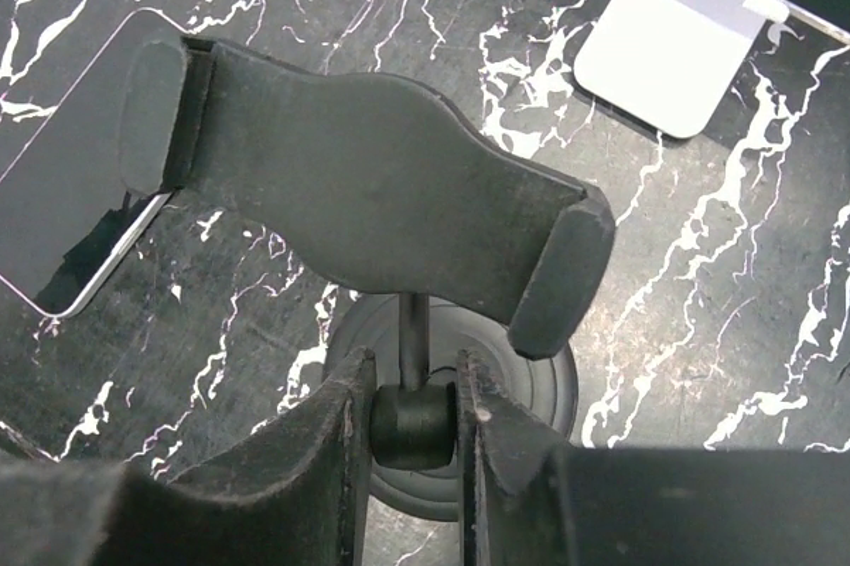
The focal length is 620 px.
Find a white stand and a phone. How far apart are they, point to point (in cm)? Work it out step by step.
White stand: pixel (678, 27), depth ≈ 28.2 cm
Phone: pixel (57, 222), depth ≈ 29.1 cm
Difference across the image ≈ 30.7 cm
Depth difference = 29.1 − 28.2 = 0.9 cm
Distance = √(difference across the image² + depth difference²) = √(30.7² + 0.9²) = 30.7 cm
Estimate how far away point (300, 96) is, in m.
0.10
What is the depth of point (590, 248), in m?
0.09
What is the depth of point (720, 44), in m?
0.28
